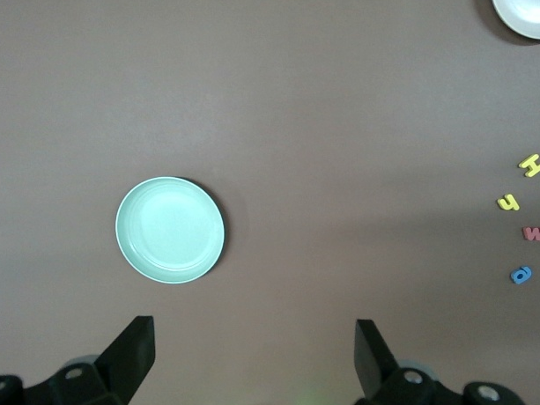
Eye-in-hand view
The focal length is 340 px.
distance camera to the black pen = not in view
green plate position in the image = (171,230)
